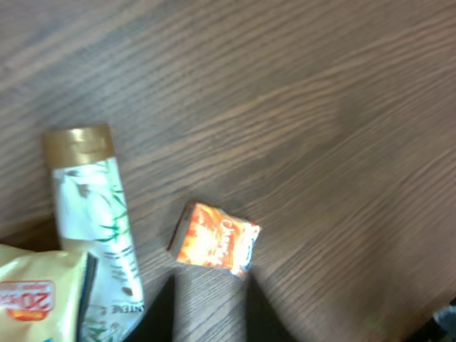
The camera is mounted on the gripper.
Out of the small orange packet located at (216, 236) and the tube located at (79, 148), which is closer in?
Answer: the tube
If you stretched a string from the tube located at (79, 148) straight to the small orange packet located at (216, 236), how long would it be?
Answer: about 13.0 cm
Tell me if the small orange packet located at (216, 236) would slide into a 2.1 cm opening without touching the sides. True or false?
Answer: false
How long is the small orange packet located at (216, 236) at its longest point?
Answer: about 7.0 cm
